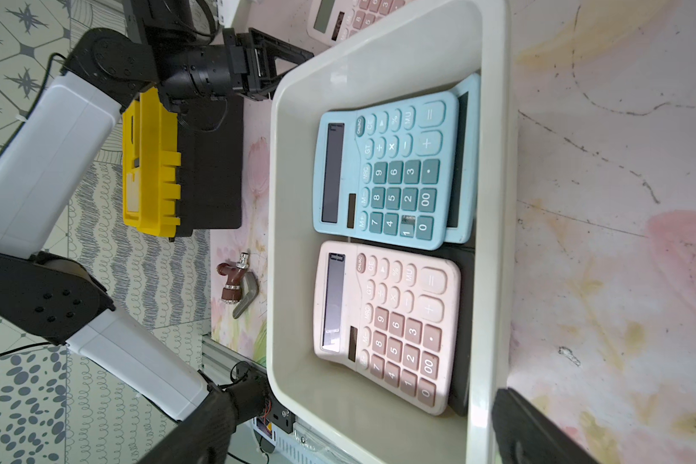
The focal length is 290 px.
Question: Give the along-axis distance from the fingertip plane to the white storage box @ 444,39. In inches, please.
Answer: 6.6

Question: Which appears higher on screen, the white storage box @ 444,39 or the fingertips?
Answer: the white storage box @ 444,39

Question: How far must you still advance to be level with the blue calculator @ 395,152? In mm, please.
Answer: 201

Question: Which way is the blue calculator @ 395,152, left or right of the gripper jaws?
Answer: right

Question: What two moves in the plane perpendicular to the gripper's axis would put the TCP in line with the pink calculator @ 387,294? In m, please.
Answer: right 0.024, down 0.068

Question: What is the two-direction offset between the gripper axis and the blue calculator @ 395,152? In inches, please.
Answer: right 1.2, up 1.6

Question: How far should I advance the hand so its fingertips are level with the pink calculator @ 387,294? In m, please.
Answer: 0.153

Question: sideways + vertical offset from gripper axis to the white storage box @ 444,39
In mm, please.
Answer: right 55, up 117

